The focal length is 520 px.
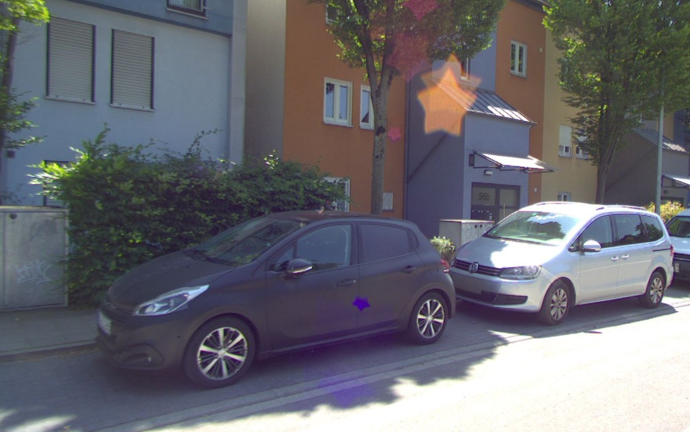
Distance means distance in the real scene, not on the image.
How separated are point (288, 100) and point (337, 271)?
31.3 ft

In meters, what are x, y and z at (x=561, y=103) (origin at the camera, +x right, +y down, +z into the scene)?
(8.83, -4.39, 20.56)

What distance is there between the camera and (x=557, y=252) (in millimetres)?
7230

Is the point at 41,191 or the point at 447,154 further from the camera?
the point at 447,154

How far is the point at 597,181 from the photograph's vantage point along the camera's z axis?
2221 centimetres

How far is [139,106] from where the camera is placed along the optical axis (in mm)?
11227

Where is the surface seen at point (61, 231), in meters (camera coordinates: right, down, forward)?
(-3.67, 0.20, 6.96)

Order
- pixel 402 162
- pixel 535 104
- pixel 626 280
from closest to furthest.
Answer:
1. pixel 626 280
2. pixel 402 162
3. pixel 535 104

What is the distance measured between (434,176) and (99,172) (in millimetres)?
10172

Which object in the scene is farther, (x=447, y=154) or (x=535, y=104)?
(x=535, y=104)

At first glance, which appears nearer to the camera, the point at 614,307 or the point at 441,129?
the point at 614,307

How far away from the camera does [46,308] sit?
6.93m

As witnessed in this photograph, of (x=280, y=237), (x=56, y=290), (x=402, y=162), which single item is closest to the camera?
(x=280, y=237)

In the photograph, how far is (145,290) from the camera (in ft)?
14.8

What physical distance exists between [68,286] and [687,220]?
13737 millimetres

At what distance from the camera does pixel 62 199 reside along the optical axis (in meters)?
7.18

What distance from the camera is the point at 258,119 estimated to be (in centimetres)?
1519

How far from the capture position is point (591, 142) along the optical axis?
58.6 feet

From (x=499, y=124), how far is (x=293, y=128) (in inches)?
235

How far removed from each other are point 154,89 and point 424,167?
782cm

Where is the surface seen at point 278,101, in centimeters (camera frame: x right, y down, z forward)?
(-179, -298, 1414)

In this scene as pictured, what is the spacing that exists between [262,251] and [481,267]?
377 cm

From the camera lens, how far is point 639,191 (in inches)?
824
